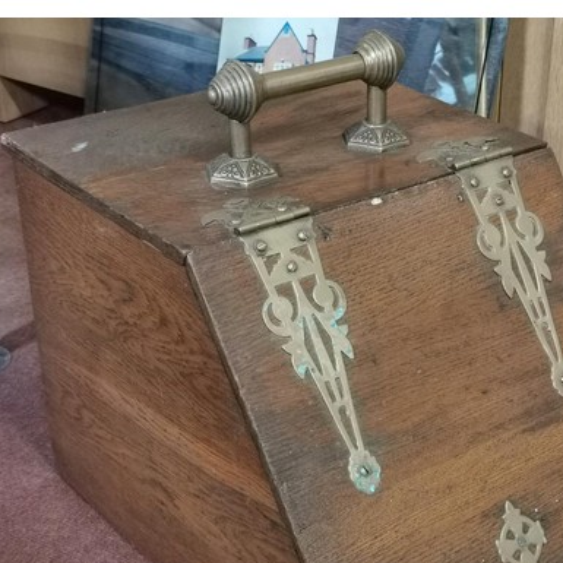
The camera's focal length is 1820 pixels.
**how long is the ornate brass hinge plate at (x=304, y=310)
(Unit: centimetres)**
~19.8 centimetres

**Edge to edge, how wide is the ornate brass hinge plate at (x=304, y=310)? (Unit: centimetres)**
~5.2 centimetres

